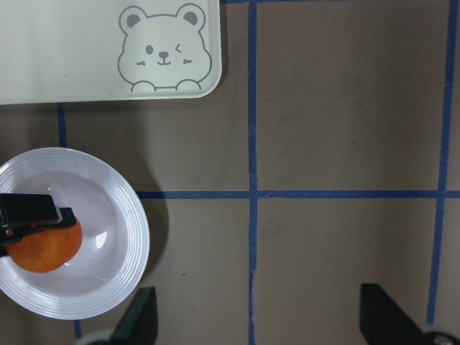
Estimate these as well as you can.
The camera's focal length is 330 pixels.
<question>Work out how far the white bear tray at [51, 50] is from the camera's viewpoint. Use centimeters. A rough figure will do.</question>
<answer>Close to 41cm.</answer>
